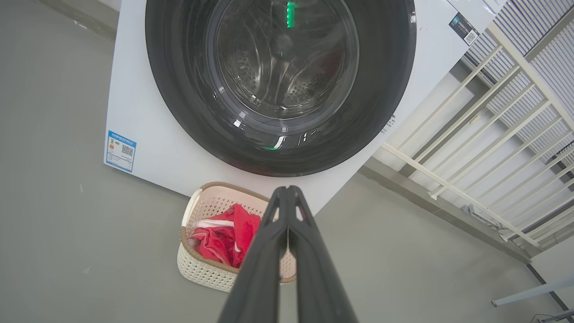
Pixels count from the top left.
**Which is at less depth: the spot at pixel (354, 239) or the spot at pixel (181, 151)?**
the spot at pixel (181, 151)

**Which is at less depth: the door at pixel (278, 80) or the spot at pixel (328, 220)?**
the door at pixel (278, 80)

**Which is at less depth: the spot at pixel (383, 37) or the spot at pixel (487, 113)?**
the spot at pixel (383, 37)

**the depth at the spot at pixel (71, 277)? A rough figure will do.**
about 39 cm

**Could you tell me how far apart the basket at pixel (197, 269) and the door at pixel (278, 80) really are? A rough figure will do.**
about 44 cm

